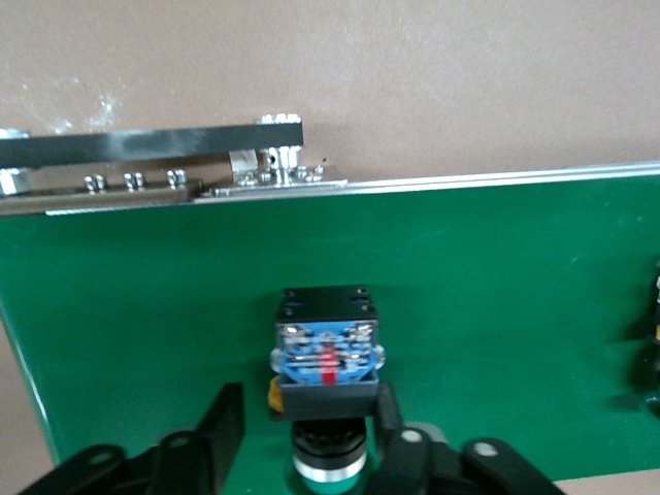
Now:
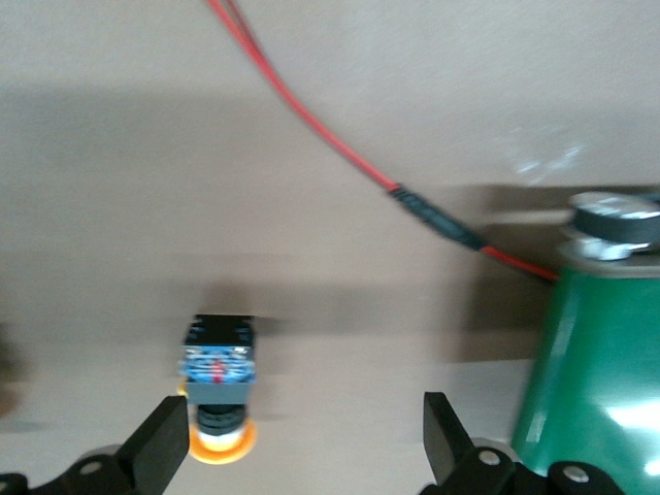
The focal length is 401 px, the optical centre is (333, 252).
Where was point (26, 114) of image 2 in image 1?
out of view
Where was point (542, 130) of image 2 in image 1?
[60, 85]
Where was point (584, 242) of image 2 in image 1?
out of view
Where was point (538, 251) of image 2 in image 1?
hidden
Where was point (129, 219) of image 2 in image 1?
out of view
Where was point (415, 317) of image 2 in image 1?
hidden
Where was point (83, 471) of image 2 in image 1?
on the gripper
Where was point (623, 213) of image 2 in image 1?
out of view
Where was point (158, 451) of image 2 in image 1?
on the gripper
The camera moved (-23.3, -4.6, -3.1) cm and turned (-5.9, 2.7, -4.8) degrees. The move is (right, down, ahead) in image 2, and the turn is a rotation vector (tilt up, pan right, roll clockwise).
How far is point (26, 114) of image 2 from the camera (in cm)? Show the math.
In image 1: out of view, so can't triangulate
Estimated depth ≈ 17.2 cm
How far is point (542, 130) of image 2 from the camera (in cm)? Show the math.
In image 1: (60, 85)
Lens distortion: small
With the camera's turn undone = (60, 85) rotated by (5.9, -2.7, 4.8) degrees = (34, 2)
Parallax in x = 34 − 542 = -508 px
Pixels from centre = 34 − 333 = -299 px
Depth = (focal length × move right − pixels from centre × move ahead) ÷ parallax = (401 × (-23.3) − (-299) × (-3.1)) ÷ (-508) = (-9343.3 − 926.9) ÷ (-508) = -10270.2 ÷ (-508) = 20.2 cm
